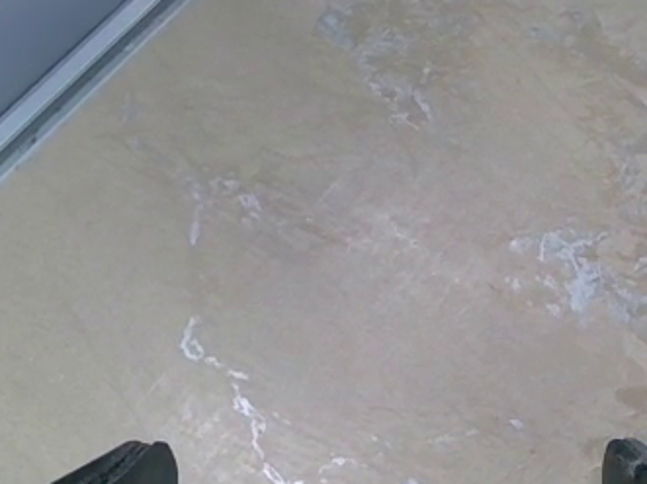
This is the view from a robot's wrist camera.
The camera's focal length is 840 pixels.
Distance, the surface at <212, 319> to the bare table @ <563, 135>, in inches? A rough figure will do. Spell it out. seven inches
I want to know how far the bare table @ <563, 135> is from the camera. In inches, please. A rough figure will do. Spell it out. fifteen inches
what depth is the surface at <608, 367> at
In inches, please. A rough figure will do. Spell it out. fourteen inches
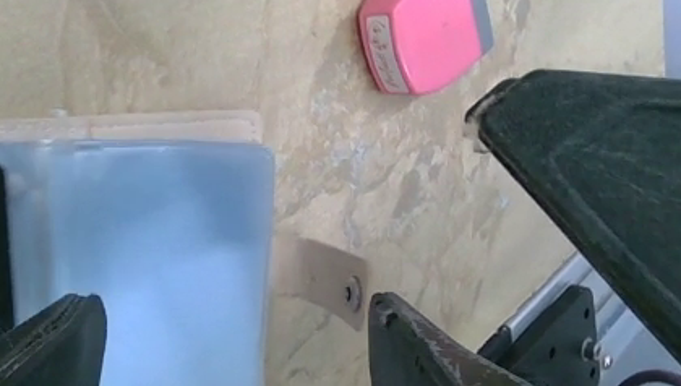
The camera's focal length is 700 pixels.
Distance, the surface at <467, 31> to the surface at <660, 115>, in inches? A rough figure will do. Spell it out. six inches
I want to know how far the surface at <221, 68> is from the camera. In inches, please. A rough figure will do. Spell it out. eight inches
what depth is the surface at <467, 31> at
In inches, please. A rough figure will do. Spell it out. ten inches
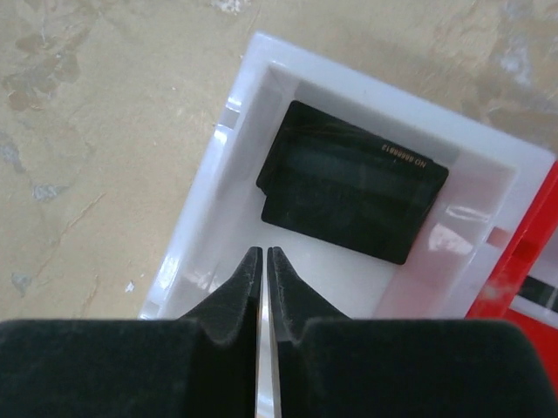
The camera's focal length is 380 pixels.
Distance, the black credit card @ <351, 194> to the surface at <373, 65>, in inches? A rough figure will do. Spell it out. three inches
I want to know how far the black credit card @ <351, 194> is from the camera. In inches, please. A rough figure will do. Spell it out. eight inches
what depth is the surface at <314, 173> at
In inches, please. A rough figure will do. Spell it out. eight inches
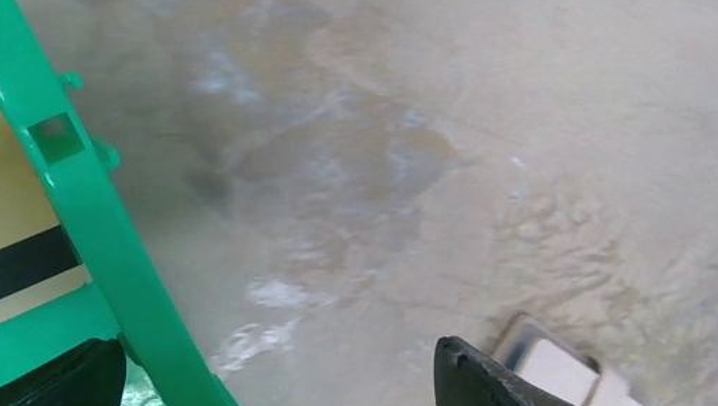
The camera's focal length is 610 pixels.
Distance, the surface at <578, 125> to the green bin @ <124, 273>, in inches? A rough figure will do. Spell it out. eight inches
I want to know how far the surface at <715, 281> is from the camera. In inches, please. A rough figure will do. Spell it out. twelve inches
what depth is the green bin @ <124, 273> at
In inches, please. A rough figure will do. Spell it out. five inches
